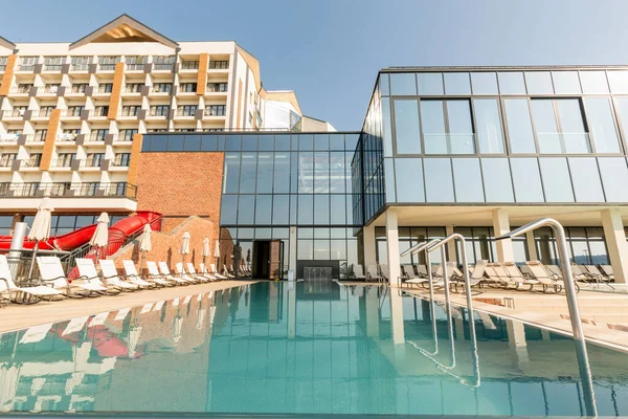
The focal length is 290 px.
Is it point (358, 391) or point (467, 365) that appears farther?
point (467, 365)

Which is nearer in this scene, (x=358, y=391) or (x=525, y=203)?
(x=358, y=391)

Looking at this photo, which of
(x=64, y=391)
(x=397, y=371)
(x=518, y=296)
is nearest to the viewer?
(x=64, y=391)

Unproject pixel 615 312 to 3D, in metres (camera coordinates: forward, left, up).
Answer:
(6.68, -6.91, -2.36)

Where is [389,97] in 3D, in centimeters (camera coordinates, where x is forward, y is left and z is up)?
(1460, -380, 558)

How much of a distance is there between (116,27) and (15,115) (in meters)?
13.6

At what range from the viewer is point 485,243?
1925 centimetres

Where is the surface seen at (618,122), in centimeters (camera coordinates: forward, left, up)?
(1409, -1469, 422)

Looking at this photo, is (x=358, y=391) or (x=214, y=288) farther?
(x=214, y=288)

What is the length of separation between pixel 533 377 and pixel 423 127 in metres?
13.6

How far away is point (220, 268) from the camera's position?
65.5 ft

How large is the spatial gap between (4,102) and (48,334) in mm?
39241

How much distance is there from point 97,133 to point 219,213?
18.3 metres

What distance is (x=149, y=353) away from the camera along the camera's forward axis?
2.91 metres

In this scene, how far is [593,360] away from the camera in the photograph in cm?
270

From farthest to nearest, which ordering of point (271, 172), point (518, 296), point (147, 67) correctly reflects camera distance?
point (147, 67)
point (271, 172)
point (518, 296)

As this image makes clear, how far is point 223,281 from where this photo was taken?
18.9 m

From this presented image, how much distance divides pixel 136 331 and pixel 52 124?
34661mm

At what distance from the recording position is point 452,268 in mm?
10609

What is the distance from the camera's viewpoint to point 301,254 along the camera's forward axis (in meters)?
20.5

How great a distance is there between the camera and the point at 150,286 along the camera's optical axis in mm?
11242

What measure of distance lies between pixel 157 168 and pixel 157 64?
1550cm

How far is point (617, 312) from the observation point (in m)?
6.67
